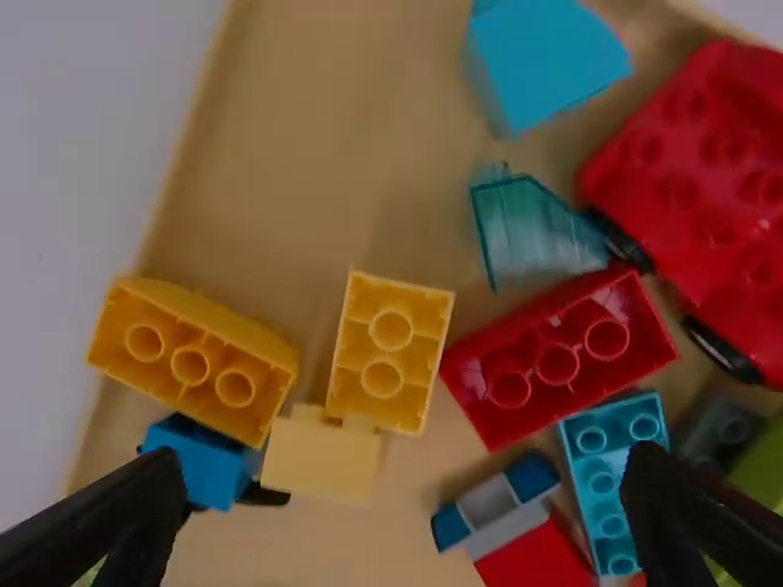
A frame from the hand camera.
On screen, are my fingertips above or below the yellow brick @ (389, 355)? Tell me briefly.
In the picture, the fingertips are below the yellow brick @ (389, 355).

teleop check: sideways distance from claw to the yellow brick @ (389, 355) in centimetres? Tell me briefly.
That's 0.4 cm to the left.

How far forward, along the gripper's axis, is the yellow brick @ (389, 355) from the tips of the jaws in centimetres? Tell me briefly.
6.1 cm from the fingertips.

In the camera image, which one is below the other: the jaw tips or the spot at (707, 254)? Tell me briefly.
The jaw tips appear below the spot at (707, 254) in the camera image.

